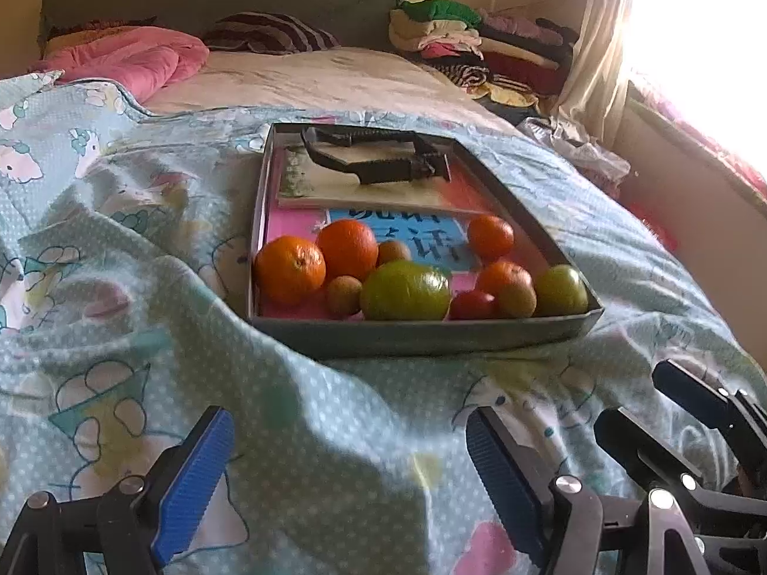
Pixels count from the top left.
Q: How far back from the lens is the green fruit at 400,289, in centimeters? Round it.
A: Approximately 18 centimeters.
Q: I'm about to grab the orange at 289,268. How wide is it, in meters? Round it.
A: Best guess: 0.04 meters.
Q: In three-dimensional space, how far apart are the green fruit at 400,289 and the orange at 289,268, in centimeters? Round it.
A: approx 6 centimeters
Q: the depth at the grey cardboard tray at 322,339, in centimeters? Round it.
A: 17 centimeters.
